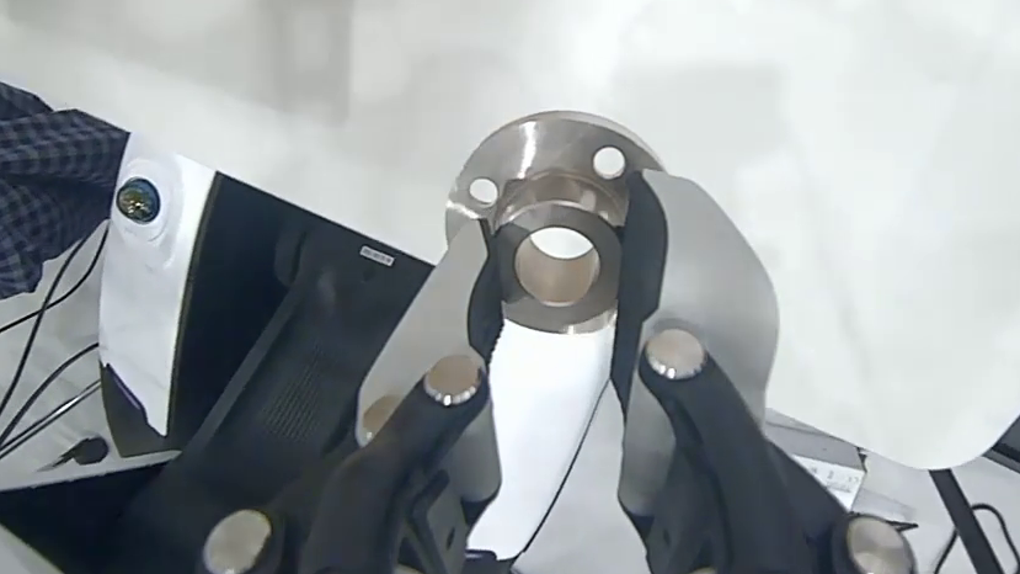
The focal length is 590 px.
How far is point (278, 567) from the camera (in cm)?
7.0
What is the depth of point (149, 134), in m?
0.297
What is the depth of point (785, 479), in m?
0.078
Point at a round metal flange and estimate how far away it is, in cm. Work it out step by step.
Pixel: (551, 170)
Edges: (509, 319), (577, 113)
Size in the image = √((577 − 509)² + (319 − 113)²) = 217 px
Real size ≈ 4.8 cm
Depth = focal length × real size ÷ size in the image = 590 × 4.8 ÷ 217 = 13.1 cm
